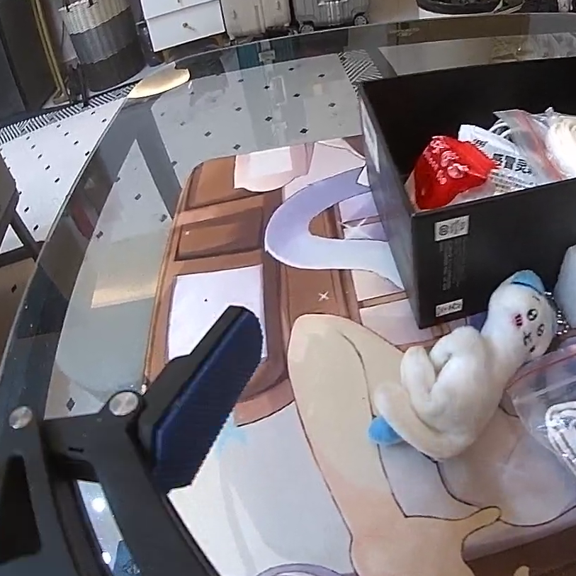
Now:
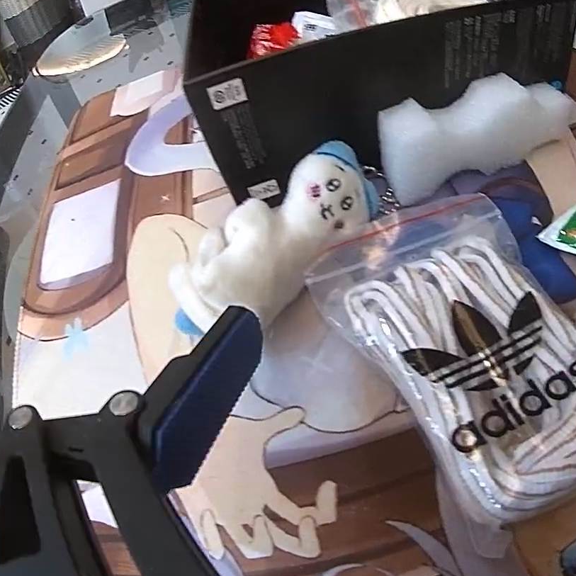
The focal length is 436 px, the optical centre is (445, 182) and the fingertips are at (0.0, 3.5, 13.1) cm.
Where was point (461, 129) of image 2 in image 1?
out of view
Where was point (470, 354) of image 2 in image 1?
out of view
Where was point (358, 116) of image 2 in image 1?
[542, 245]
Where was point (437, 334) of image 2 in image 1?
out of view
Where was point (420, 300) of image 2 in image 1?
out of view
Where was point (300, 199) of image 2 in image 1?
[505, 327]
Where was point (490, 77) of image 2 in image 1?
out of view
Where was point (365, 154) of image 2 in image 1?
[547, 281]
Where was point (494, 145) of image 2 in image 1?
out of view
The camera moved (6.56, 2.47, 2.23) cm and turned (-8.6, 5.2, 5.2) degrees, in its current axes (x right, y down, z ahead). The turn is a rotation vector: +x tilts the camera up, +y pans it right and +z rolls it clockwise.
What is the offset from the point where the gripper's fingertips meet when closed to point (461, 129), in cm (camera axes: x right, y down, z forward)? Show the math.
Match in image 1: out of view, so can't triangulate
Depth by eye ≈ 17.6 cm
Right of the camera = (x − centre x) × depth ÷ focal length = (461 − 445) × 17.6 ÷ 436 = 0.6 cm
Down from the camera = (y − centre y) × depth ÷ focal length = (129 − 182) × 17.6 ÷ 436 = -2.1 cm
Offset = (right, down, depth) − fingertips = (0.6, -2.1, 17.6) − (0.0, 3.5, 13.1) = (0.6, -5.6, 4.5) cm
Would the fingertips close on that exact spot? no
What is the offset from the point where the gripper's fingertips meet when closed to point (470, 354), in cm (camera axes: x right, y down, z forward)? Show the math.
Match in image 1: out of view, so can't triangulate
Depth by eye ≈ 11.8 cm
Right of the camera ≈ 0.7 cm
Down from the camera ≈ 4.9 cm
Offset = (right, down, depth) − fingertips = (0.7, 4.9, 11.8) − (0.0, 3.5, 13.1) = (0.7, 1.4, -1.3) cm
Would the fingertips close on that exact spot? maybe
